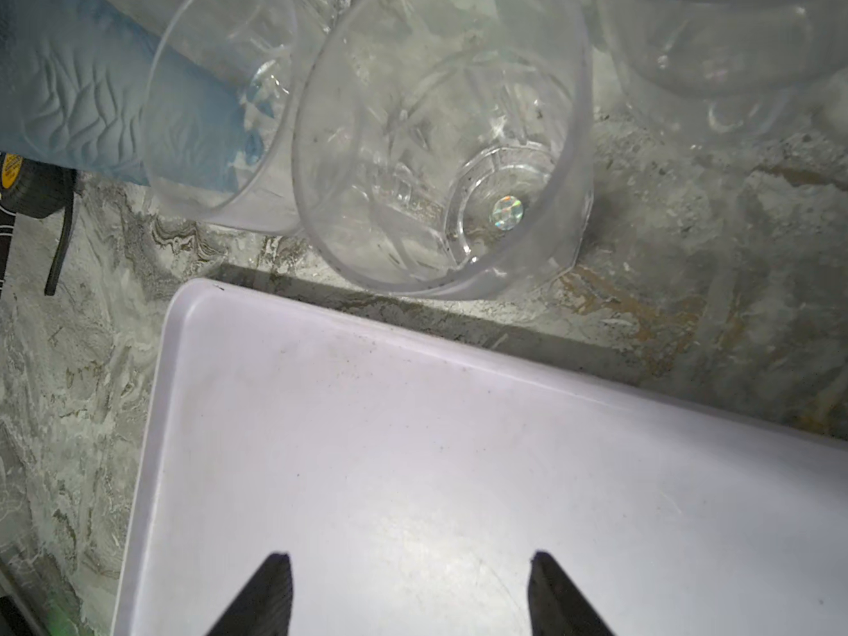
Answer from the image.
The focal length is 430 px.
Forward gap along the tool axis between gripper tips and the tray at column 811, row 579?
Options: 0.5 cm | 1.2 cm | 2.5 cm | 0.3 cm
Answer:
2.5 cm
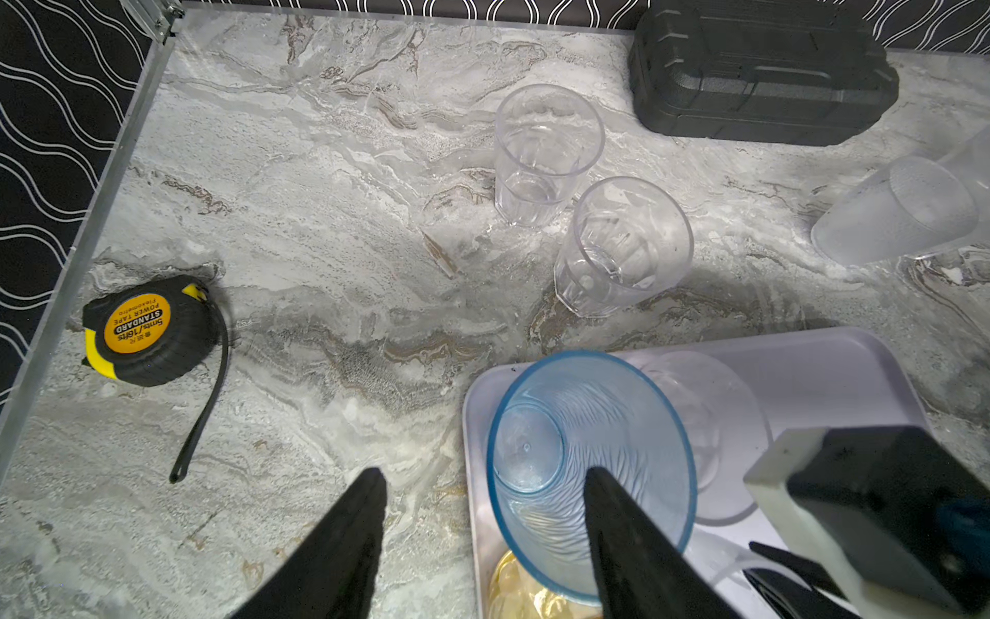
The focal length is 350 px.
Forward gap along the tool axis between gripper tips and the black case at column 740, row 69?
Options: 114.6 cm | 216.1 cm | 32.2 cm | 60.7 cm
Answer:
32.2 cm
